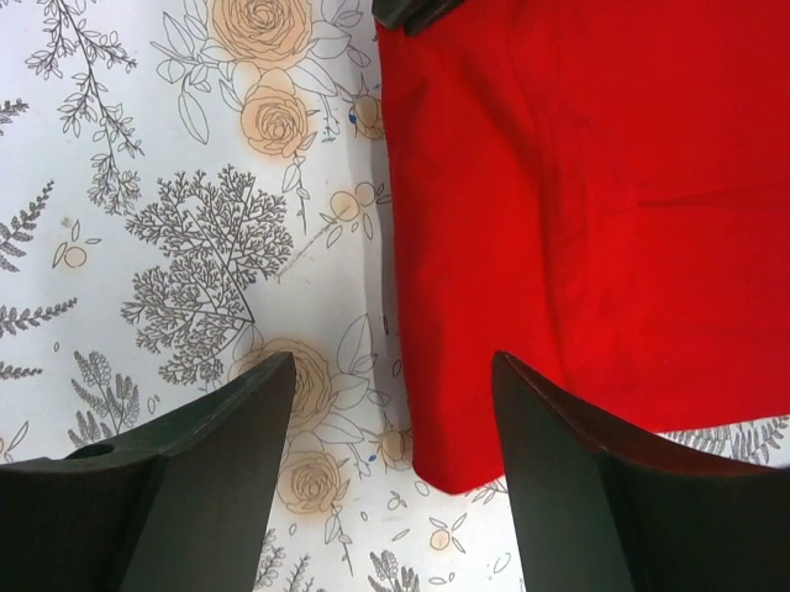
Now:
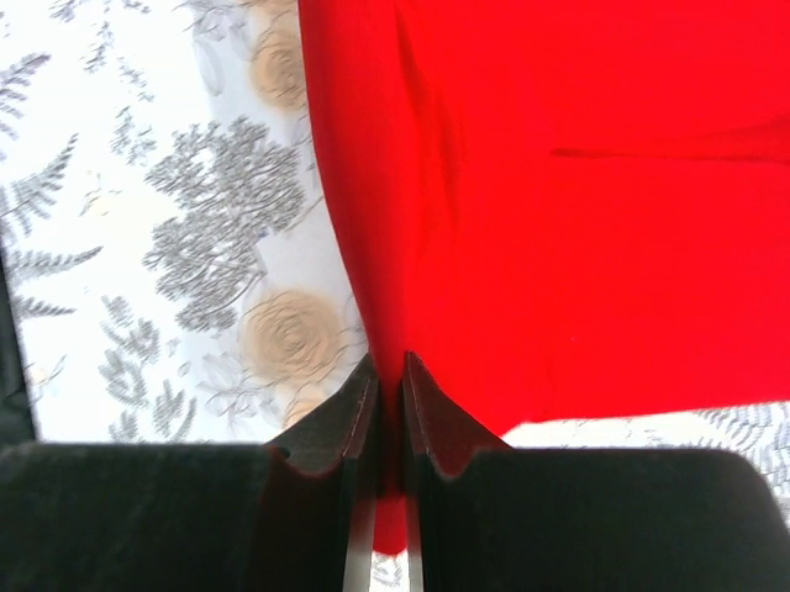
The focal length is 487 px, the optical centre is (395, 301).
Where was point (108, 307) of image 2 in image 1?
[81, 364]
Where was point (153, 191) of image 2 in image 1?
[136, 239]
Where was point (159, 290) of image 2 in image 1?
[141, 342]
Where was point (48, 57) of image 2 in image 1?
[25, 105]
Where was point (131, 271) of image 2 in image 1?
[108, 324]
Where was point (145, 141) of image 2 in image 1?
[128, 188]
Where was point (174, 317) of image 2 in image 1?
[158, 370]
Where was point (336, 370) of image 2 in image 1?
[330, 416]
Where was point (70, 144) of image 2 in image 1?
[45, 193]
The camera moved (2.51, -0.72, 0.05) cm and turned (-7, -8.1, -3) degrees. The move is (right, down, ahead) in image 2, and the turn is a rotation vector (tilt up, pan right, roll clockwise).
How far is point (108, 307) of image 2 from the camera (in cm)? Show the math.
Same point in image 1: (81, 364)
Lens distortion: small
Without the rotation = (81, 364) rotated by (7, 8.1, 3) degrees = (171, 288)
Parallax in x = 171 - 108 = 63 px
Pixels from centre = 171 - 395 = -224 px
Depth = (focal length * move right - pixels from centre * move ahead) / parallax = (487 * 2.51 - (-224) * 0.05) / 63 = (1222.37 - (-11.2)) / 63 = 1233.57 / 63 = 19.6 cm
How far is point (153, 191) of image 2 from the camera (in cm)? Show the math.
Same point in image 1: (136, 239)
Lens distortion: small
Without the rotation = (136, 239) rotated by (7, 8.1, 3) degrees = (219, 172)
Parallax in x = 219 - 153 = 66 px
Pixels from centre = 219 - 395 = -176 px
Depth = (focal length * move right - pixels from centre * move ahead) / parallax = (487 * 2.51 - (-176) * 0.05) / 66 = (1222.37 - (-8.8)) / 66 = 1231.17 / 66 = 18.7 cm
